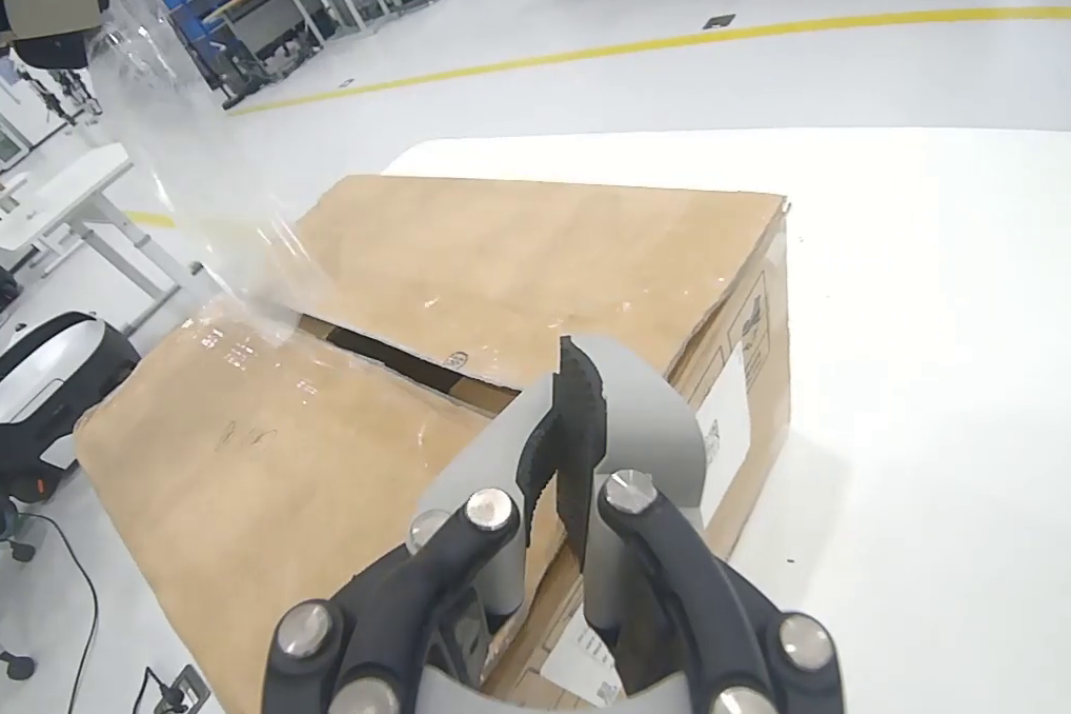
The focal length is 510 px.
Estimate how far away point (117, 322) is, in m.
2.294
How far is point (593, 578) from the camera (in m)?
0.090
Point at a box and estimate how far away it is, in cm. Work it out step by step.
Location: (255, 471)
Opposite edges: (122, 537), (784, 262)
Size in pixels = √((784 − 122)² + (537 − 262)²) = 717 px
Physical size ≈ 29.0 cm
Distance = focal length × physical size / size in pixels = 510 × 29.0 / 717 = 20.6 cm
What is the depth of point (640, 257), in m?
0.194
